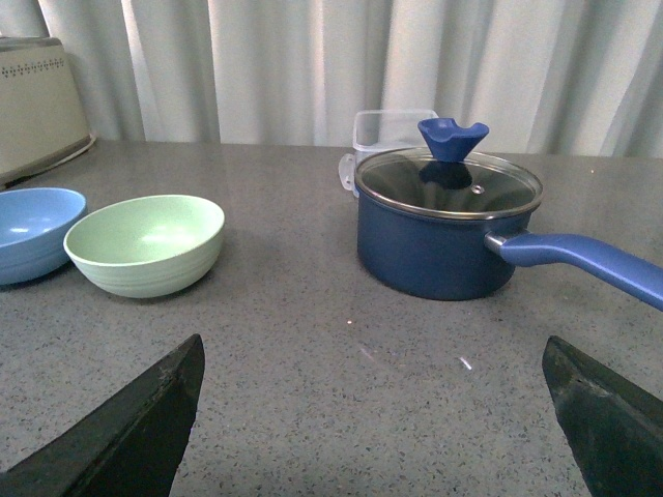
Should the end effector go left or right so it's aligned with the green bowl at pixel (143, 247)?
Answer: I'd say left.
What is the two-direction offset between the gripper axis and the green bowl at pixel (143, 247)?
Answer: Shift 0.202 m left and 0.136 m down.
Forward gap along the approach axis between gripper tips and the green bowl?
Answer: About 0.291 m.
